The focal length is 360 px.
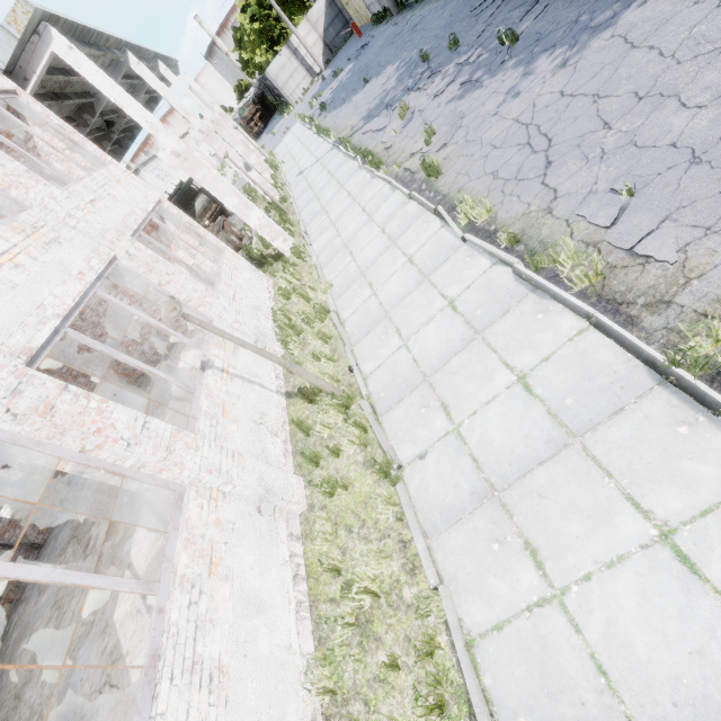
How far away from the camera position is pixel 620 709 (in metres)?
2.59

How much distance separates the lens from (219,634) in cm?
381

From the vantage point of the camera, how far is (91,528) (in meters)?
9.02

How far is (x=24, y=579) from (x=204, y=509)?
5.90 feet

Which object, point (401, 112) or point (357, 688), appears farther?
point (401, 112)

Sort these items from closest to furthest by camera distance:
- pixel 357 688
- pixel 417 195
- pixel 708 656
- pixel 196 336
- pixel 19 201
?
pixel 708 656 → pixel 357 688 → pixel 19 201 → pixel 417 195 → pixel 196 336

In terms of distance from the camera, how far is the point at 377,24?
1008 inches

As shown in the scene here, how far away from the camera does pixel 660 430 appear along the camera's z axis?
10.6ft

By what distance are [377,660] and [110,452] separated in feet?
12.5

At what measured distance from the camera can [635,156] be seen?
4902mm

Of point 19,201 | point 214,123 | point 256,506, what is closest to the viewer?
point 256,506

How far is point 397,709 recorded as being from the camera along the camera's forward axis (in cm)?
355

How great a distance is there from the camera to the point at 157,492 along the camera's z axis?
15.8 ft

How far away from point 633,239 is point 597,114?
119 inches

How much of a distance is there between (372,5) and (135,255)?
32.0 meters

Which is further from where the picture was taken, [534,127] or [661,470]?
[534,127]

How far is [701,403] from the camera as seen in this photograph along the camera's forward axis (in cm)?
308

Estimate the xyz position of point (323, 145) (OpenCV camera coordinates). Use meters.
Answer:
(-1.87, -10.94, 18.38)

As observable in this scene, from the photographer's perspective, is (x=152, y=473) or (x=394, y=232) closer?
(x=152, y=473)

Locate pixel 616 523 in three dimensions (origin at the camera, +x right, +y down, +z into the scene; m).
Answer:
(2.22, 1.41, 3.12)

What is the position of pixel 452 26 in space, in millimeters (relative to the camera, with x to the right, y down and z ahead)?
(3361, -12226, 13195)

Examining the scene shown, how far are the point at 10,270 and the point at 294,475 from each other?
5.04m

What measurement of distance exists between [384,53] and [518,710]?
83.8 ft
